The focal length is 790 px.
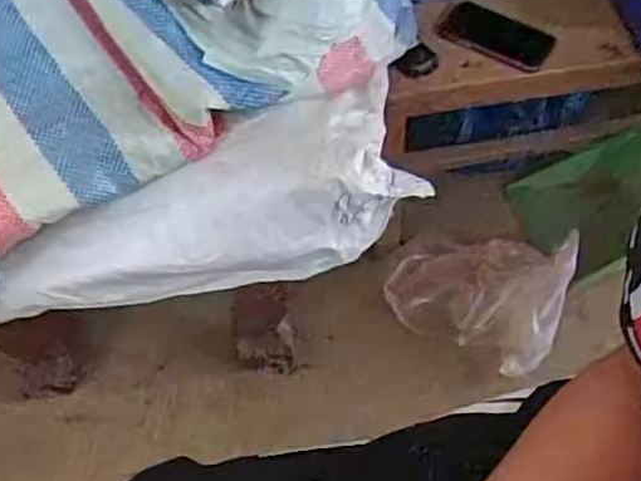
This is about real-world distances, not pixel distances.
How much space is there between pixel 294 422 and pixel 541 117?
2.417ft

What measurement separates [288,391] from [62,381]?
1.213ft

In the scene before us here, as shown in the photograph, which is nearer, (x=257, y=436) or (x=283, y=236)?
(x=283, y=236)

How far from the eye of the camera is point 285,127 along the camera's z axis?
2.865 feet

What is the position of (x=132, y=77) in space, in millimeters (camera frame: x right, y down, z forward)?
(-198, -172, 828)

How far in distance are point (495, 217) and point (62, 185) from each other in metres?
0.925

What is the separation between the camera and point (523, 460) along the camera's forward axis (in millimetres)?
522

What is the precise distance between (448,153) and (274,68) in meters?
0.739

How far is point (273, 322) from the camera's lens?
1317 millimetres

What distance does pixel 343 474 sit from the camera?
26.94 inches

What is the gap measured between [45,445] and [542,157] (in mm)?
1025

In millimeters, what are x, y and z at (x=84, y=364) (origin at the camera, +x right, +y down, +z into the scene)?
(-387, 204, 1288)

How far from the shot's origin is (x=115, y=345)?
4.255 ft

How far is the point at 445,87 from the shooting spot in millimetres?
1113

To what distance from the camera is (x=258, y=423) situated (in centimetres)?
129.4

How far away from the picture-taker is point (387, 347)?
4.323 feet

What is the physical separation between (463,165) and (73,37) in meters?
0.834

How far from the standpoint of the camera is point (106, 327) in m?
1.291

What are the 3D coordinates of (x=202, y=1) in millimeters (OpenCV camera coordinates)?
(-118, -239, 788)

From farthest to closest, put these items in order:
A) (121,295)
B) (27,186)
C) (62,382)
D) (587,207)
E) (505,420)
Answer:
(587,207) > (62,382) > (121,295) > (27,186) > (505,420)

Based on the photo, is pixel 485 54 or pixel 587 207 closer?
pixel 485 54

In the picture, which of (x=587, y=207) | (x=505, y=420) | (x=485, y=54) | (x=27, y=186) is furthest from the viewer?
(x=587, y=207)

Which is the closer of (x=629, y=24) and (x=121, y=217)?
(x=121, y=217)
